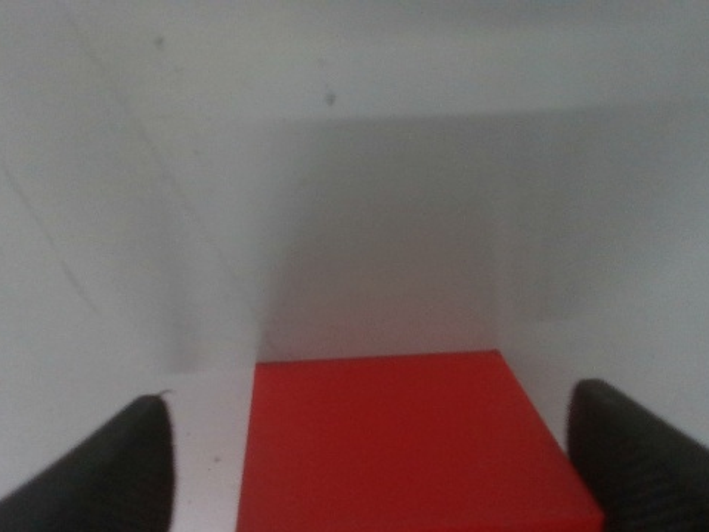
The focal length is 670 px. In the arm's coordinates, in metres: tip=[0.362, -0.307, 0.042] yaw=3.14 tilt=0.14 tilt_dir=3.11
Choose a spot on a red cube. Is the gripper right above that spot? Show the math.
Red cube: pixel (409, 445)
Spot straight below the gripper: (371, 440)
Gap right in the picture: about 0.006 m
Gap up in the picture: about 0.003 m
Picture right, in the arm's axes = (cos(yaw), sin(yaw)) = (cos(3.14), sin(3.14)) = (-1.000, 0.002)
Picture up, in the arm's axes = (-sin(yaw), cos(yaw)) = (-0.002, -1.000)
Move = gap right * picture right + gap up * picture up = 0.006 * (-1.000, 0.002) + 0.003 * (-0.002, -1.000) = (-0.006, -0.003) m
Target = tip + move = (0.362, -0.307) + (-0.006, -0.003) = (0.356, -0.310) m
Distance to move = sqrt((-0.006)^2 + (-0.003)^2) = 0.007 m
Lined up (within 0.02 m)? 0.007 < 0.02, so yes
